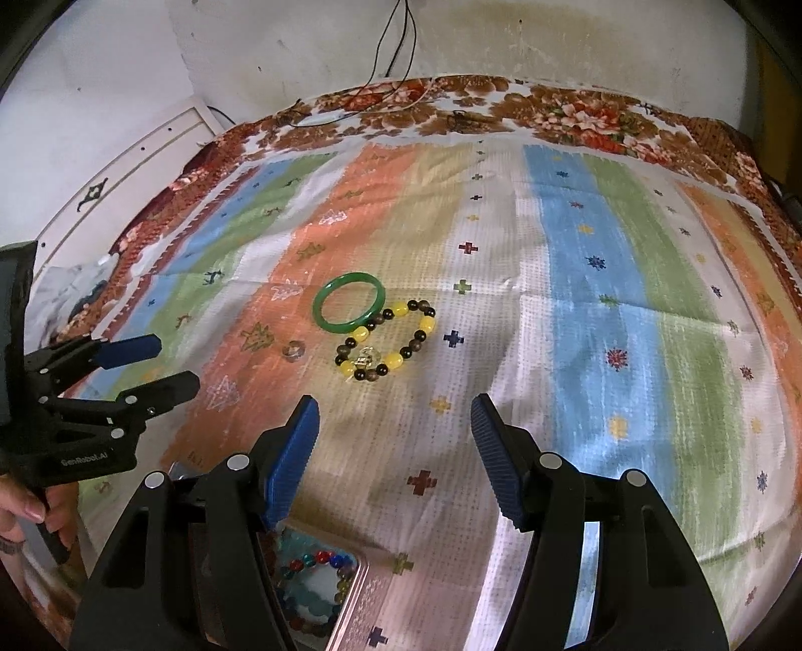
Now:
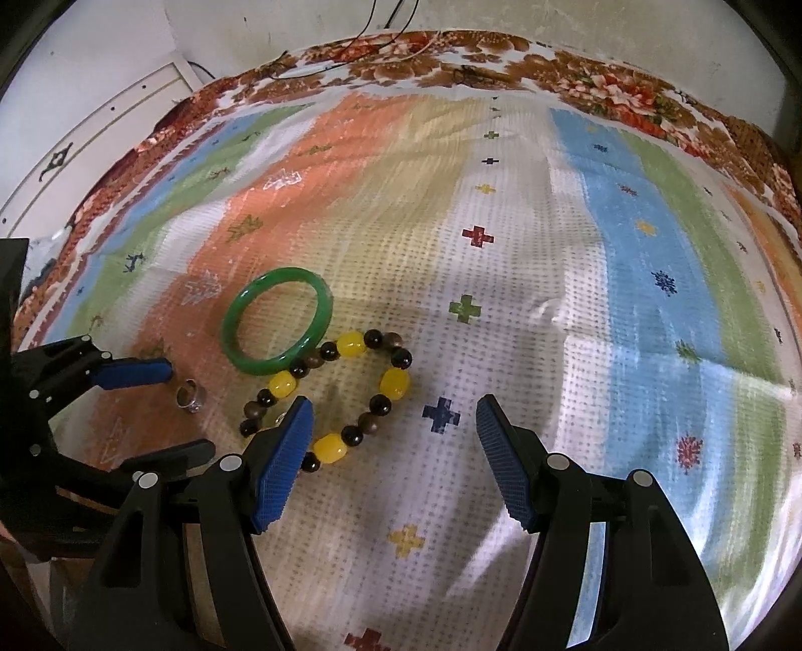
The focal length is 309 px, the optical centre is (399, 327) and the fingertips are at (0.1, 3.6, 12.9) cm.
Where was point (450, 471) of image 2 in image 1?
[461, 366]
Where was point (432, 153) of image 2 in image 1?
[436, 194]
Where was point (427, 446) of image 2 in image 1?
[447, 354]
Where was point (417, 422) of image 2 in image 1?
[441, 342]
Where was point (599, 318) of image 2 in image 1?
[543, 285]
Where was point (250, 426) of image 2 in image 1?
[343, 357]
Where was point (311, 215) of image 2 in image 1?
[360, 241]
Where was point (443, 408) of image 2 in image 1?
[454, 335]
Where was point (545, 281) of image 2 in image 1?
[508, 268]
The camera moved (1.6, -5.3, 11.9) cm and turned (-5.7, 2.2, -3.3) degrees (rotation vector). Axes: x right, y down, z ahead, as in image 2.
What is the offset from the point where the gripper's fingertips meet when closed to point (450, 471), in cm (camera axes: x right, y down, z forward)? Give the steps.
In image 1: (461, 366)
Lens distortion: too large to triangulate
Depth by eye ≈ 11.9 cm
Right of the camera ≈ 2.1 cm
Down from the camera ≈ 6.1 cm
Offset = (right, down, depth) − fingertips = (2.1, 6.1, 11.9) − (0.1, 3.6, 12.9) = (2.0, 2.5, -1.0) cm
Would the fingertips close on that exact spot? no
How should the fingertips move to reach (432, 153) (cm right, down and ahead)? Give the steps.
In image 1: (436, 194)
Lens distortion: too large to triangulate
Depth by eye ≈ 26.1 cm
Right of the camera ≈ 3.2 cm
Down from the camera ≈ -16.7 cm
Offset = (right, down, depth) − fingertips = (3.2, -16.7, 26.1) − (0.1, 3.6, 12.9) = (3.1, -20.3, 13.2) cm
Would the fingertips close on that exact spot? no
